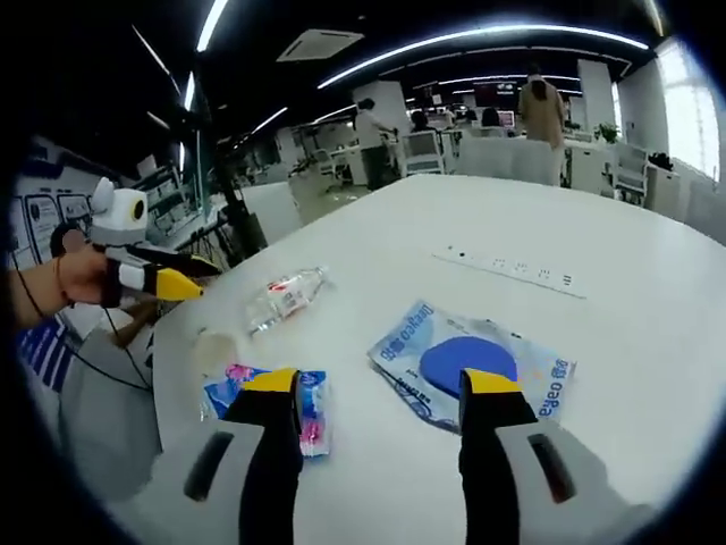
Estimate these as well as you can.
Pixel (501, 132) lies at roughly 197 centimeters from the camera.
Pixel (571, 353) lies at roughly 20 centimeters from the camera.
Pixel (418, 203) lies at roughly 70 centimeters from the camera.
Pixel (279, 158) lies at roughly 477 centimeters from the camera.
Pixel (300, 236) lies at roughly 67 centimeters from the camera.
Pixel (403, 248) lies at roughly 49 centimeters from the camera.
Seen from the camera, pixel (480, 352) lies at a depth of 23 centimeters.
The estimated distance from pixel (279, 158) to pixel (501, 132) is 462 centimeters.
